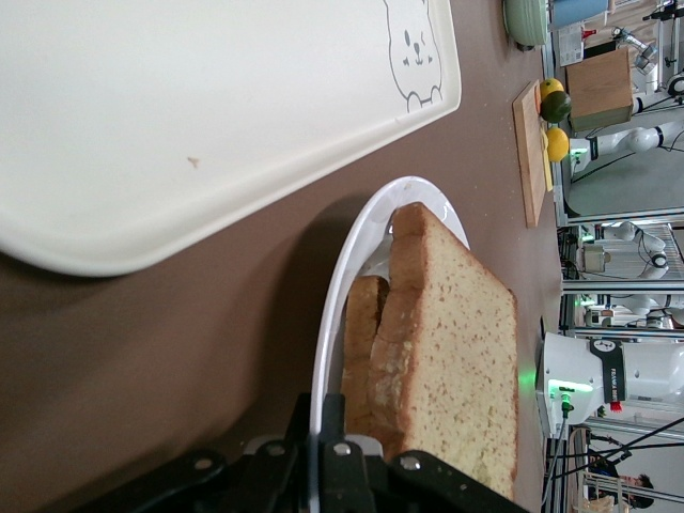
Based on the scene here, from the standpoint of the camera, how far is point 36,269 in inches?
3.80

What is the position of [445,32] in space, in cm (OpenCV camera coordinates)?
(8.7, -20.1, 36.1)

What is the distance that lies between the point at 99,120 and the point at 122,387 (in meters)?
0.072

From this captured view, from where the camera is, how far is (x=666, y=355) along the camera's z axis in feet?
2.464

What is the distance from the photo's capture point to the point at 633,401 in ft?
2.533

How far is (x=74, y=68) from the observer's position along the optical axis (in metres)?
0.104

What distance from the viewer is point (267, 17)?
0.556 ft

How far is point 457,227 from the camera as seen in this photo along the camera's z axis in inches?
10.68

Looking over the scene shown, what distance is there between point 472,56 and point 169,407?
499 millimetres

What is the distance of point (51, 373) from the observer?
9.8 centimetres

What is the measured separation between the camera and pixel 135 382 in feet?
0.377

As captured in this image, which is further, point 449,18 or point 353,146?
point 449,18

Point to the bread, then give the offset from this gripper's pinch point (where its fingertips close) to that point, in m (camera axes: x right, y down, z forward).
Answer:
(460, 342), offset (0.064, -0.024, 0.029)

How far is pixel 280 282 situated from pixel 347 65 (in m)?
0.130

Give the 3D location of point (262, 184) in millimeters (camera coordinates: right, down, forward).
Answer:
(-32, -30, 161)

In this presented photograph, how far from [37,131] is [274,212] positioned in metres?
0.085

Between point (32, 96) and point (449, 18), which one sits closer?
point (32, 96)

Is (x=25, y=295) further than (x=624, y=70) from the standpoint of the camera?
No
